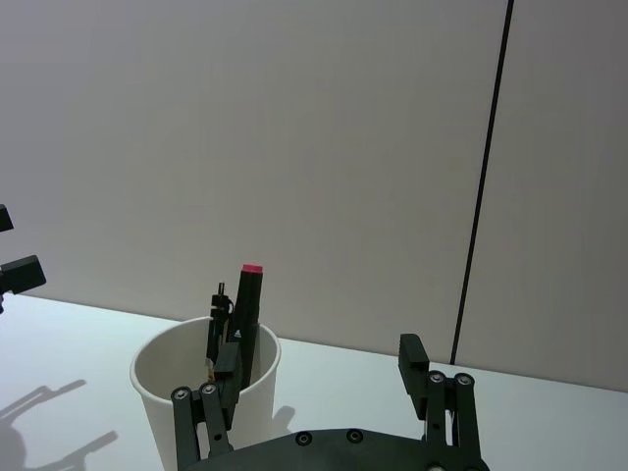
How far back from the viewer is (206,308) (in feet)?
1.525

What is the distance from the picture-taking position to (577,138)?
0.315 metres

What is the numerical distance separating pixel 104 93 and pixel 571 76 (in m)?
0.437

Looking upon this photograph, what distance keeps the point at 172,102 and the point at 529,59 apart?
32.7cm

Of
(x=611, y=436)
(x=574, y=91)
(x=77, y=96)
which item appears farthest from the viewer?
(x=77, y=96)

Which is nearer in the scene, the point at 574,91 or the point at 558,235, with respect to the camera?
the point at 574,91

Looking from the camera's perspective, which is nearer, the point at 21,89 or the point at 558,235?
the point at 558,235

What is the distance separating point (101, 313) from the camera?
0.488 m

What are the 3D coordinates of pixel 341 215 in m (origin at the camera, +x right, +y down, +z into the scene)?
(0.030, -0.021, 0.386)

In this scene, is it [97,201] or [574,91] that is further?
[97,201]

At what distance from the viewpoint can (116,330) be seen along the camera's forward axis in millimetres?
459

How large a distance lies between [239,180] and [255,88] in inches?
3.60

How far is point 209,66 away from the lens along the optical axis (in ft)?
1.214

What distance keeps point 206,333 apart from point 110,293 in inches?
11.05

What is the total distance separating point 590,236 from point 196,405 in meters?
0.355

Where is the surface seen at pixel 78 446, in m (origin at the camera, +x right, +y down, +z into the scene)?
(-0.193, 0.175, 0.318)

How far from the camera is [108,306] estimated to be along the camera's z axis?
500mm

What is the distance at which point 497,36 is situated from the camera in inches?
12.06

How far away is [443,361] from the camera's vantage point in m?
0.412

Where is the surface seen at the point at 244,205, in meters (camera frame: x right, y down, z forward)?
(-0.071, -0.032, 0.409)

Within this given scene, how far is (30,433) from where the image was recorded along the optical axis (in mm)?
329

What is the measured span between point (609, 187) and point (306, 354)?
12.81 inches

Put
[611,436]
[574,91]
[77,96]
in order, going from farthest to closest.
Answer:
[77,96]
[611,436]
[574,91]
